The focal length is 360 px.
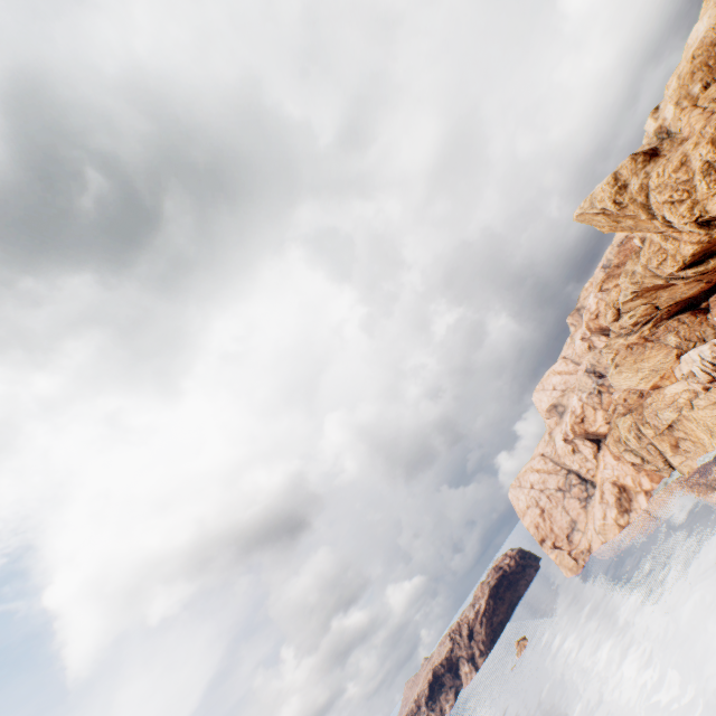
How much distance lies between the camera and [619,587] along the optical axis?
253 ft

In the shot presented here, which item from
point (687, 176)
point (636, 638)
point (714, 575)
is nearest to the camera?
point (687, 176)

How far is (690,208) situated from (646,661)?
2616 inches

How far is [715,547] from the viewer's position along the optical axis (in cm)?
5612

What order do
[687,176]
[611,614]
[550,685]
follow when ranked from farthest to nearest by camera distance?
[550,685] > [611,614] > [687,176]

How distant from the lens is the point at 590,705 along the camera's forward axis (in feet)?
197

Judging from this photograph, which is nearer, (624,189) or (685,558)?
(624,189)

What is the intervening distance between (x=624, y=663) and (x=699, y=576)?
19.0m

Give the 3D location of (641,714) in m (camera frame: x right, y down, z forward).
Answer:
(38.25, 48.05, 48.28)

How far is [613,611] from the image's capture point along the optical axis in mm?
72875

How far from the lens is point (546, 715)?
71.4 meters

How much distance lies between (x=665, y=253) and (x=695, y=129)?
24.5 m

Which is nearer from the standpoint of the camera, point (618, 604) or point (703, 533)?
point (703, 533)

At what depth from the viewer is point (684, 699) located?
43406 millimetres

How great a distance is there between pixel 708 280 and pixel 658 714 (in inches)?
2934

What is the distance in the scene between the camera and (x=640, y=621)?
6209 cm

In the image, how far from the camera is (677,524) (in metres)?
71.5

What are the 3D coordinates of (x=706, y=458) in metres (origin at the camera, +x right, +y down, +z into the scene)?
(75.14, 21.59, 77.19)

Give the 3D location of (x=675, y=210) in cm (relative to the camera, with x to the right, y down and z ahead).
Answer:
(4444, -2061, 5016)

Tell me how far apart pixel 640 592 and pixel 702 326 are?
57.8 metres

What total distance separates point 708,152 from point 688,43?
2769 cm

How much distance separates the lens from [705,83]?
50.7m

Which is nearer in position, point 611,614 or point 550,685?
point 611,614
